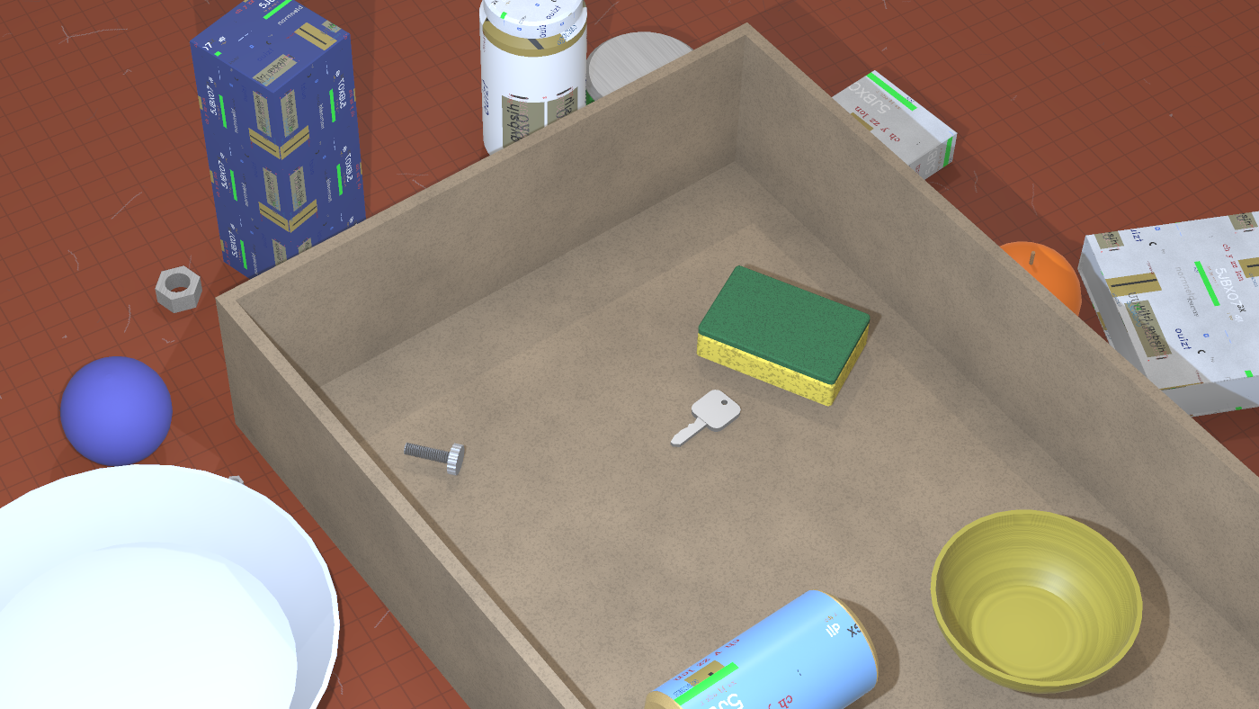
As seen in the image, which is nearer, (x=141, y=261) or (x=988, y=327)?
(x=988, y=327)

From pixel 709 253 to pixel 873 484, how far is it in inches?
8.32

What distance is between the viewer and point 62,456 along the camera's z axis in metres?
1.532

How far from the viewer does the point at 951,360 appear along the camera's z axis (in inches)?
62.56

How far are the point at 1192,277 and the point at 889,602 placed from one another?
0.312 metres

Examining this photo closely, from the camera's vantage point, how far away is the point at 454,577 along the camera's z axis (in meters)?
1.338

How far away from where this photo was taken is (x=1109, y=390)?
145.8cm

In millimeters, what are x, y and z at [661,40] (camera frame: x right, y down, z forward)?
(22, -217, 1728)

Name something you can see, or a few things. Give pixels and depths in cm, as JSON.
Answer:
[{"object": "ball", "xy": [116, 411], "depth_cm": 148.0}, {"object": "bowl", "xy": [1035, 601], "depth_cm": 147.2}]

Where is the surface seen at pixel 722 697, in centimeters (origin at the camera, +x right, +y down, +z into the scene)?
(5.0, 18.6, 135.3)

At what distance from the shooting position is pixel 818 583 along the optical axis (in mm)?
1482

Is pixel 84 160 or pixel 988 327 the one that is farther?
pixel 84 160

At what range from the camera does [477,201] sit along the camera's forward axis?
154.5 centimetres

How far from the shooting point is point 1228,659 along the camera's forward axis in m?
1.454

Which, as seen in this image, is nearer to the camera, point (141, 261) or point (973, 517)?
point (973, 517)

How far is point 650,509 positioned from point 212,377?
294mm

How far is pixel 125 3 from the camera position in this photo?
1.790 metres

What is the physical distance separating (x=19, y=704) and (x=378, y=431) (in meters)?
0.276
